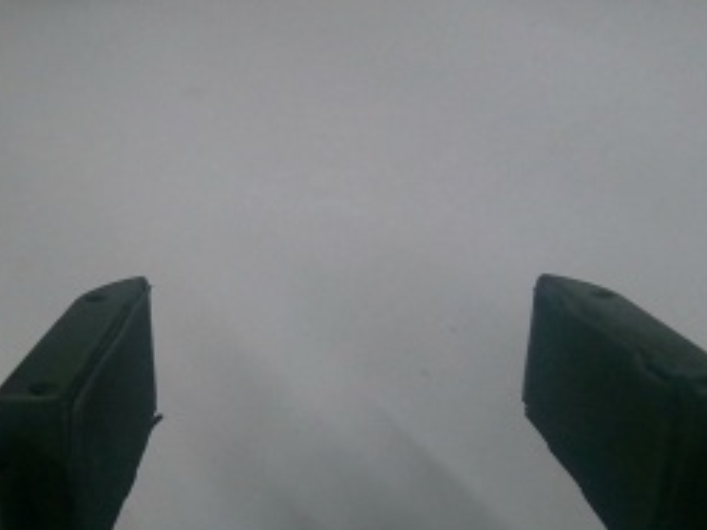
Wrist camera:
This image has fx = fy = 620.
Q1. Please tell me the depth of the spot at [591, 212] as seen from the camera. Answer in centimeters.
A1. Roughly 16.9 cm.

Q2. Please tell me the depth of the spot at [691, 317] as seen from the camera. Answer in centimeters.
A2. Roughly 14.7 cm.

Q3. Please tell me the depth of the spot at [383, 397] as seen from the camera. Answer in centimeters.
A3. Roughly 13.9 cm.

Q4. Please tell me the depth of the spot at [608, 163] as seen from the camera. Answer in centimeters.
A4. Roughly 17.9 cm.

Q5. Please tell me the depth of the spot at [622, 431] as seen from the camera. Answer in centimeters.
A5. Roughly 7.9 cm.

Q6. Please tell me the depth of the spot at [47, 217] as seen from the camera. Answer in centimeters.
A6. Roughly 18.2 cm.

